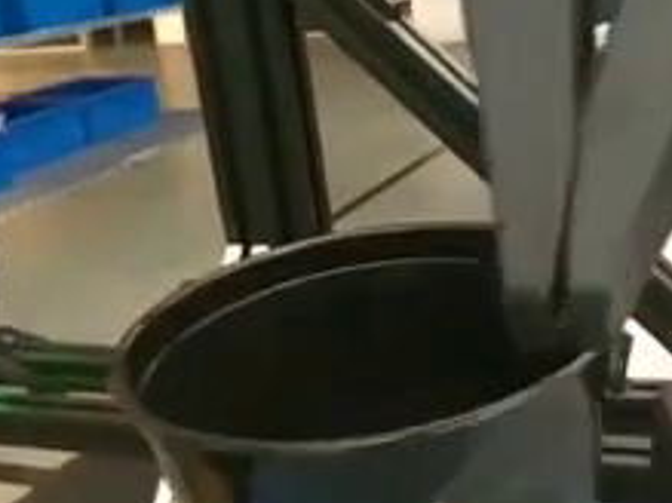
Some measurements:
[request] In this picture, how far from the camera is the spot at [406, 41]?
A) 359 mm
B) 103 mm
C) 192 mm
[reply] A) 359 mm
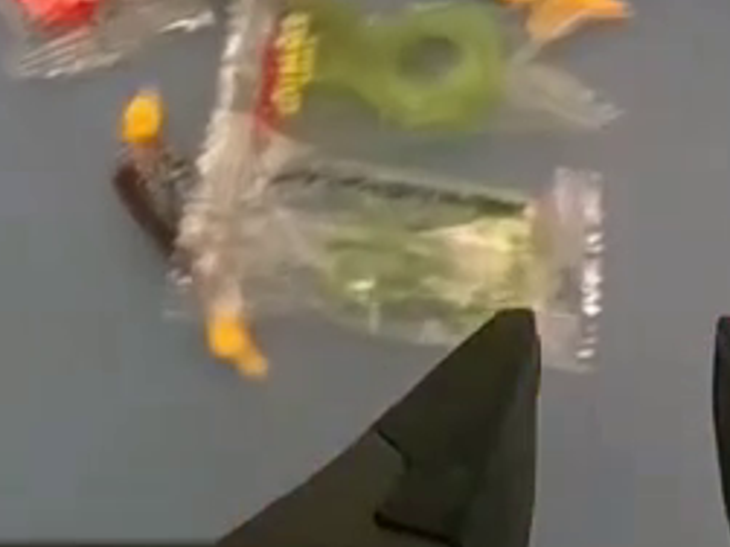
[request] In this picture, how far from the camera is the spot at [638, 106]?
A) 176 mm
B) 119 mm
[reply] A) 176 mm
